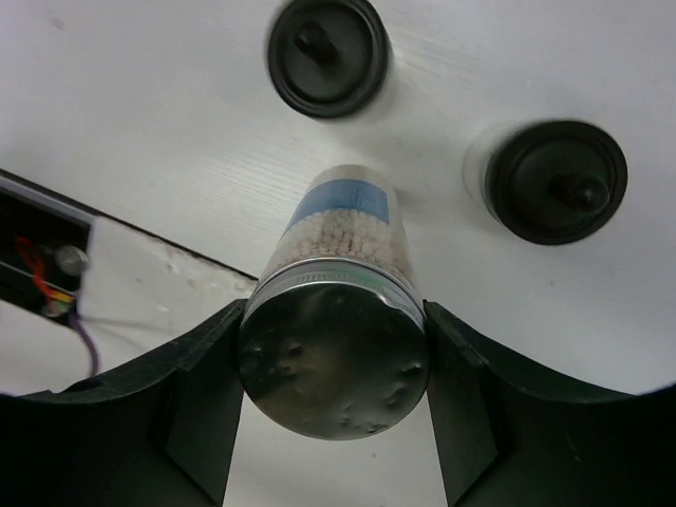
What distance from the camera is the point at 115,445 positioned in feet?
0.20

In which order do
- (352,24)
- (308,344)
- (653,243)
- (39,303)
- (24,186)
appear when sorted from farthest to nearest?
(39,303)
(24,186)
(653,243)
(352,24)
(308,344)

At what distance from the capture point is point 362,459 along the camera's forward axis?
15.47 inches

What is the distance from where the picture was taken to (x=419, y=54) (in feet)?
0.95

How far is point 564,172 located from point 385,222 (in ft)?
0.31

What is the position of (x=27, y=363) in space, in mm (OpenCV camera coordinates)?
(-324, 119, 435)

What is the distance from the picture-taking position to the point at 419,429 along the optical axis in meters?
0.37

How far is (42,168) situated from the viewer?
366mm

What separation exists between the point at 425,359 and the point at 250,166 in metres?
0.26

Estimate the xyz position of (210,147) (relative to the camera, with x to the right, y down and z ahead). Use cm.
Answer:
(-9.9, -8.4, 33.4)

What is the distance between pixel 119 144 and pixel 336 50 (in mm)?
236

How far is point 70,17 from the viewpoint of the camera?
0.32 m

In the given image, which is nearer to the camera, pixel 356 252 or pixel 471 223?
pixel 356 252

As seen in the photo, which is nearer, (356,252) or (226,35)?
(356,252)

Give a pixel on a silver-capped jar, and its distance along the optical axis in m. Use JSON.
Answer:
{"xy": [338, 296], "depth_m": 0.110}

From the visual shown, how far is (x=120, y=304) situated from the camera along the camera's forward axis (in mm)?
391

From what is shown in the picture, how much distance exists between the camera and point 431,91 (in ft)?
0.97

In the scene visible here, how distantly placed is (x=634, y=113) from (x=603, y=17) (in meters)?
0.07
